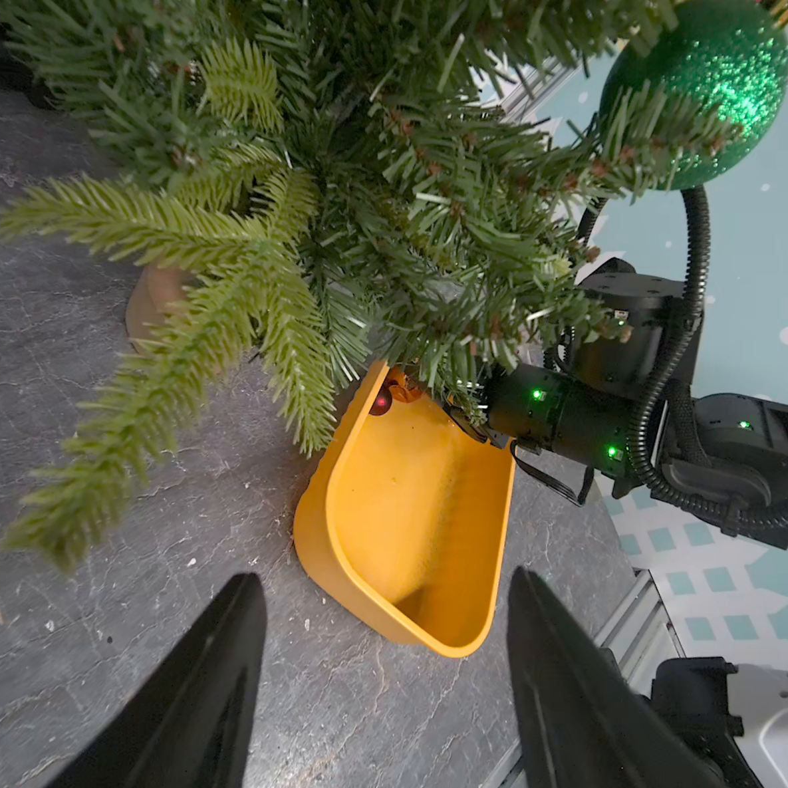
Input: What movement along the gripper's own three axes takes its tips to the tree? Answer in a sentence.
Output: In gripper coordinates, the offset from the fingertips to the tree is 1.0 cm left, 7.0 cm up and 12.2 cm forward.
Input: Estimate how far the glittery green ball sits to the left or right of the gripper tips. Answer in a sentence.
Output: The left-right offset of the glittery green ball with respect to the end effector is 10.8 cm right.
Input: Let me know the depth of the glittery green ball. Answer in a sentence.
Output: In this image, the depth of the glittery green ball is roughly 14.0 cm.
